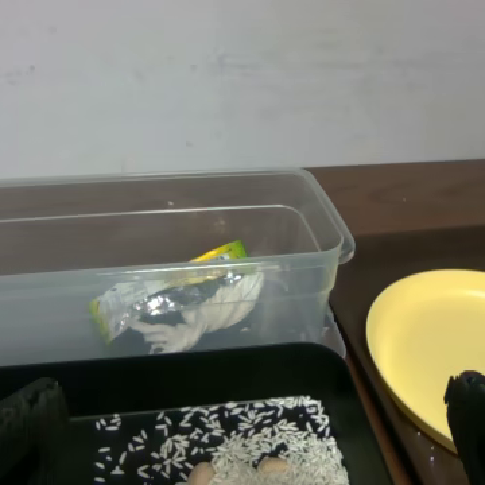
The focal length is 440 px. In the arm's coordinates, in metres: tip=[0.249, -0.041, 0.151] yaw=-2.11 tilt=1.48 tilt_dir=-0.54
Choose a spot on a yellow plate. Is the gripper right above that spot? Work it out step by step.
Yellow plate: pixel (456, 321)
Going straight down, the gripper lands: below the image
Gap right in the image ≈ 0.166 m
Gap up in the image ≈ 0.200 m
Image right, in the arm's axes = (cos(yaw), sin(yaw)) = (cos(-2.11), sin(-2.11)) = (-0.513, -0.858)
Image up, in the arm's axes = (-sin(yaw), cos(yaw)) = (0.858, -0.513)
Move = gap right × image right + gap up × image up = 0.166 × (-0.513, -0.858) + 0.200 × (0.858, -0.513) = (0.086, -0.245) m
New position = tip + move = (0.249, -0.041) + (0.086, -0.245) = (0.335, -0.286) m
Length of the move = √(0.086² + (-0.245)²) = 0.260 m
Lined up (within 0.02 m)? 0.260 ≥ 0.02, so no
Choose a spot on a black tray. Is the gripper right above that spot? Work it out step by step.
Black tray: pixel (138, 385)
Going straight down, the gripper lands: below the image
Gap right in the image ≈ -0.065 m
Gap up in the image ≈ 0.116 m
Image right, in the arm's axes = (cos(yaw), sin(yaw)) = (cos(-2.11), sin(-2.11)) = (-0.513, -0.858)
Image up, in the arm's axes = (-sin(yaw), cos(yaw)) = (0.858, -0.513)
Move = gap right × image right + gap up × image up = -0.065 × (-0.513, -0.858) + 0.116 × (0.858, -0.513) = (0.133, -0.004) m
New position = tip + move = (0.249, -0.041) + (0.133, -0.004) = (0.382, -0.045) m
Length of the move = √(0.133² + (-0.004)²) = 0.133 m
Lined up (within 0.02 m)? 0.133 ≥ 0.02, so no
